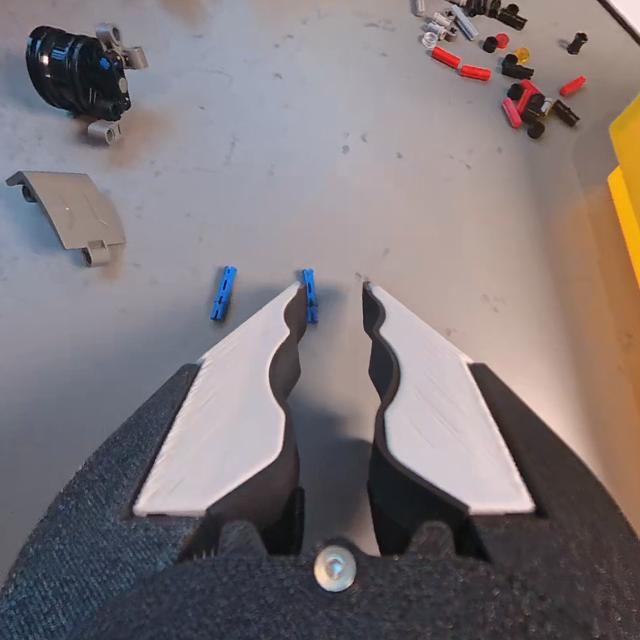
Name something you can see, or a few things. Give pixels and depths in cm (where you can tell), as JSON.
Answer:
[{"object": "black wheel", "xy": [75, 74], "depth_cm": 15.9}, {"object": "blue pin", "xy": [310, 295]}, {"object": "grey curved panel", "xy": [70, 210], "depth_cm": 15.4}]

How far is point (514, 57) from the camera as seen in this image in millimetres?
203

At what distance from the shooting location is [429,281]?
0.557 ft

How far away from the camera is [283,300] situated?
0.121m

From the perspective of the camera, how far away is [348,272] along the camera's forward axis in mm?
169

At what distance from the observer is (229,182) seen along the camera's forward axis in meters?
0.179

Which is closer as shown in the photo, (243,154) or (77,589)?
(77,589)

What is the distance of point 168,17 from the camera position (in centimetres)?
20.4

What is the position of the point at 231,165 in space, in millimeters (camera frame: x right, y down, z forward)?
(-41, -74, 182)

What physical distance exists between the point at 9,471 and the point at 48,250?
0.287 ft

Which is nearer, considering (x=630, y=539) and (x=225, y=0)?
(x=630, y=539)

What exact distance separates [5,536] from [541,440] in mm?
174

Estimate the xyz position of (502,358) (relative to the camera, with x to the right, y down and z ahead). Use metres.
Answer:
(0.081, 0.017, 0.161)

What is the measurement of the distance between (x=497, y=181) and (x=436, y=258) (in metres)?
0.056

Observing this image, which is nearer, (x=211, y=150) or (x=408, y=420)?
(x=408, y=420)

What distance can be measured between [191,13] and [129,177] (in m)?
0.103

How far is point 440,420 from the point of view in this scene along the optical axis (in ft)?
0.254

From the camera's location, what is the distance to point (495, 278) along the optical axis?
0.563 feet
